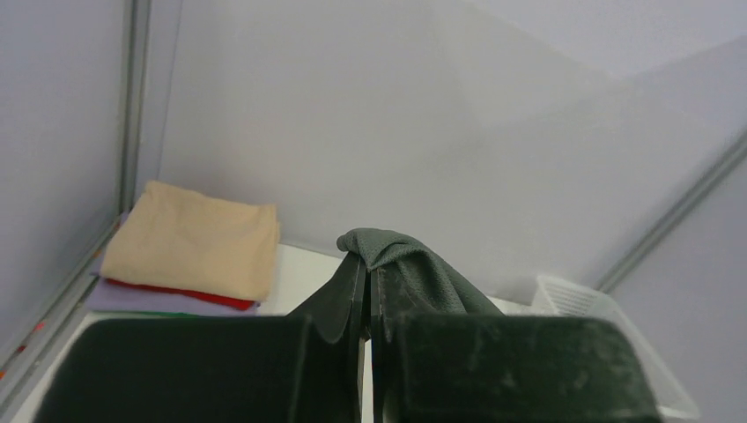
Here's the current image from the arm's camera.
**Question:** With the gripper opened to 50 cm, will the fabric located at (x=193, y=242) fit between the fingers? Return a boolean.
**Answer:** true

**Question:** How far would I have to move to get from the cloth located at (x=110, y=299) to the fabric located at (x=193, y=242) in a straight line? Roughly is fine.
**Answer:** 14 cm

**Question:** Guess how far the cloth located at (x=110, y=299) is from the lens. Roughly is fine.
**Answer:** 56 cm

